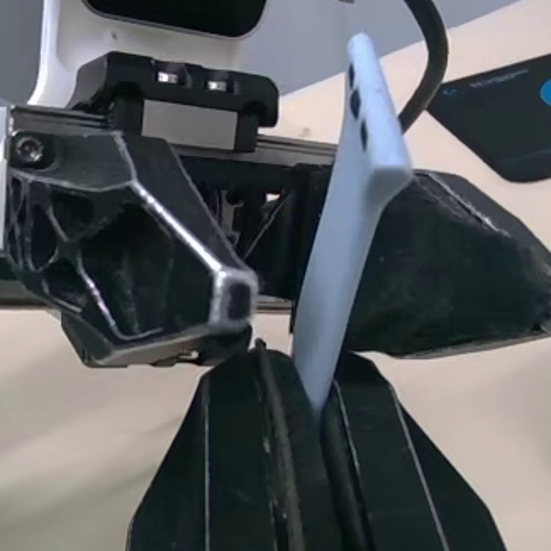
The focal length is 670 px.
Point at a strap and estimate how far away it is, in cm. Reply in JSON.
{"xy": [353, 214], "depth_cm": 6.5}
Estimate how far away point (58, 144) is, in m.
0.10
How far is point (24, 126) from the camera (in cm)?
11.2
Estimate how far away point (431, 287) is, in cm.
8.9
